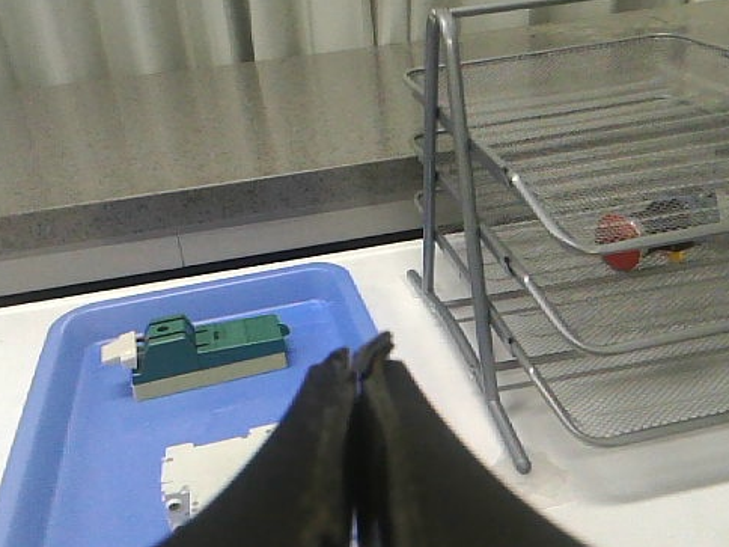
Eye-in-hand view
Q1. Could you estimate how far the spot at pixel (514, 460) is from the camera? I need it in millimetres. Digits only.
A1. 470

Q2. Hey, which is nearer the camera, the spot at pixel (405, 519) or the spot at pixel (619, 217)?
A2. spot at pixel (405, 519)

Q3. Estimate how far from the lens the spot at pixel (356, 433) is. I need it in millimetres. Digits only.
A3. 106

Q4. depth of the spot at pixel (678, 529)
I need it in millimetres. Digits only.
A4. 423

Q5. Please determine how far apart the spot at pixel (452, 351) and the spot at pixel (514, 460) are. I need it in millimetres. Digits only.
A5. 138

